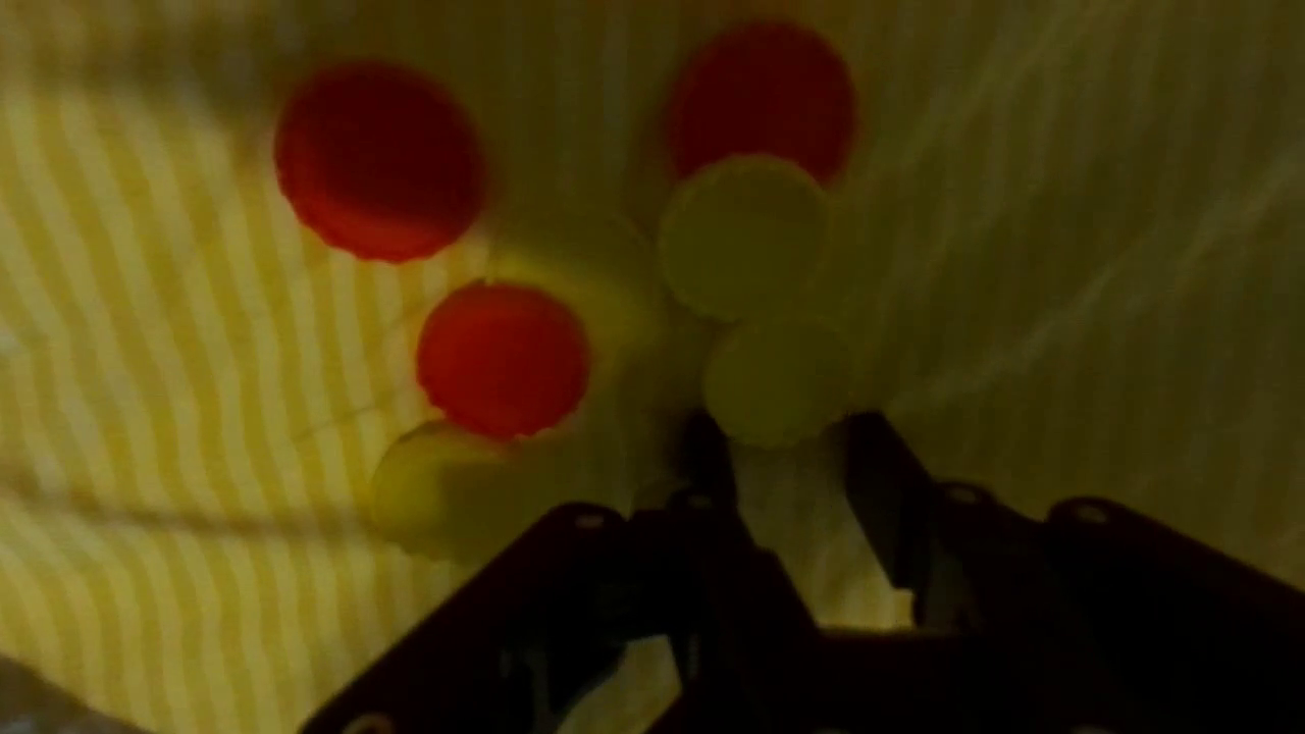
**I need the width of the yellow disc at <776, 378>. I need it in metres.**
Close to 0.03 metres.

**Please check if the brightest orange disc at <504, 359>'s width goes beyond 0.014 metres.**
yes

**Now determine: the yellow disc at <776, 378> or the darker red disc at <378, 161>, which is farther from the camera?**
The yellow disc lies farther out.

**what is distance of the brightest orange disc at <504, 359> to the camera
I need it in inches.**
Approximately 5 inches.

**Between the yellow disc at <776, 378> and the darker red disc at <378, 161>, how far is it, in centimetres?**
Approximately 8 centimetres.

